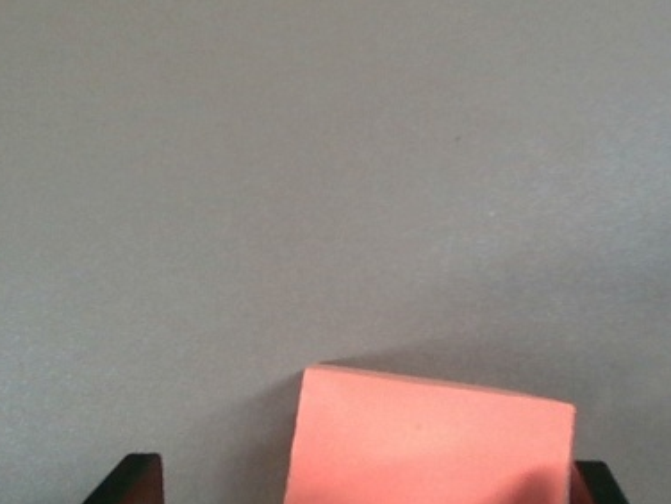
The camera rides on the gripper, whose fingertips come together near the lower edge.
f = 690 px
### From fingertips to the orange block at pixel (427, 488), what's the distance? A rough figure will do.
Around 1 in, I'd say.

